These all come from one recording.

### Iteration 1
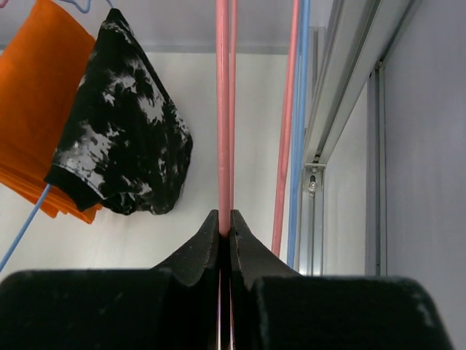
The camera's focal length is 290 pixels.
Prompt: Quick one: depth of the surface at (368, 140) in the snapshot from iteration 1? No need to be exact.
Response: 22 inches


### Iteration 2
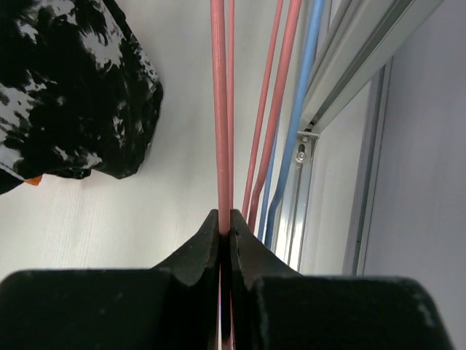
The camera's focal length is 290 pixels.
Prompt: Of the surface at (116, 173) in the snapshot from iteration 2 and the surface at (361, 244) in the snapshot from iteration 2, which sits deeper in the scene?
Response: The surface at (361, 244) in the snapshot from iteration 2

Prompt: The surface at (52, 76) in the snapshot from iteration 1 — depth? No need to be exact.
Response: 16 inches

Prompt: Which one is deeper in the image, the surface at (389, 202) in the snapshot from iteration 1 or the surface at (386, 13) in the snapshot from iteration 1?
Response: The surface at (389, 202) in the snapshot from iteration 1

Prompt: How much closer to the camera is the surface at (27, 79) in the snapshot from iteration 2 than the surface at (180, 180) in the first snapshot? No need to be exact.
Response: 12 inches

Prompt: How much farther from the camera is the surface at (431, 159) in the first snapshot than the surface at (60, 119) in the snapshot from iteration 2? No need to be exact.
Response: 5 inches

